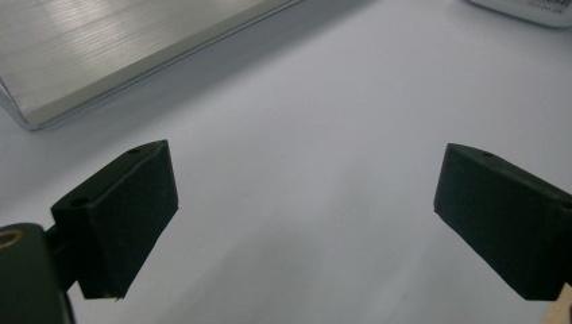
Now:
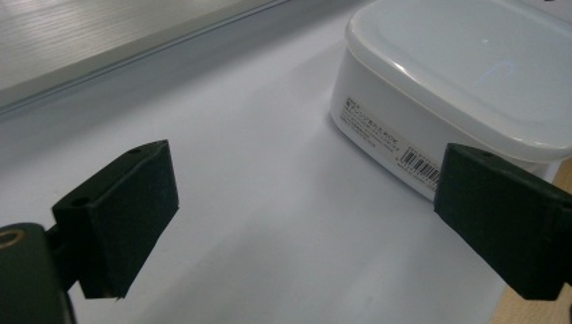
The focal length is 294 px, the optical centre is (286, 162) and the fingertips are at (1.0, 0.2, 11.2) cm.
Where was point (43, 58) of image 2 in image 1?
[88, 70]
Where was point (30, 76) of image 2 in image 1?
[77, 86]
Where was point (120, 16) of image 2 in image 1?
[154, 25]
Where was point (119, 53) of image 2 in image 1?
[154, 59]
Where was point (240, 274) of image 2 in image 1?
[267, 271]
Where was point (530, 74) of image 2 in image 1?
out of view
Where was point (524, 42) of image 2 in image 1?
out of view
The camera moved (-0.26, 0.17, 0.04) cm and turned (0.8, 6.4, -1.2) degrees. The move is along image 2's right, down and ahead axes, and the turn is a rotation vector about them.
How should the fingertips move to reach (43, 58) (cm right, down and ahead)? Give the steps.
Match in image 1: (88, 70)
Lens distortion: small
With the camera's turn undone = (88, 70) rotated by (-0.8, -6.4, 1.2) degrees = (39, 62)
Shift in x = 39 - 43 = -4 px, too small to triangulate
Depth ≈ 17.3 cm
Right of the camera = (x - centre x) · depth / focal length = (43 - 286) · 17.3 / 294 = -14.3 cm
Down from the camera = (y - centre y) · depth / focal length = (58 - 162) · 17.3 / 294 = -6.1 cm
From the fingertips = (right, down, depth) - fingertips = (-14.3, -6.1, 17.3) - (1.0, 0.2, 11.2) = (-15.3, -6.3, 6.1) cm
Is that point where the fingertips would close? no
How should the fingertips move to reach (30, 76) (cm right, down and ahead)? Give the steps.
Match in image 1: (77, 86)
Lens distortion: small
With the camera's turn undone = (77, 86) rotated by (-0.8, -6.4, 1.2) degrees = (26, 78)
Shift in x = 26 - 30 = -4 px, too small to triangulate
Depth ≈ 16.3 cm
Right of the camera = (x - centre x) · depth / focal length = (30 - 286) · 16.3 / 294 = -14.2 cm
Down from the camera = (y - centre y) · depth / focal length = (76 - 162) · 16.3 / 294 = -4.8 cm
From the fingertips = (right, down, depth) - fingertips = (-14.2, -4.8, 16.3) - (1.0, 0.2, 11.2) = (-15.2, -5.0, 5.1) cm
Is that point where the fingertips would close? no
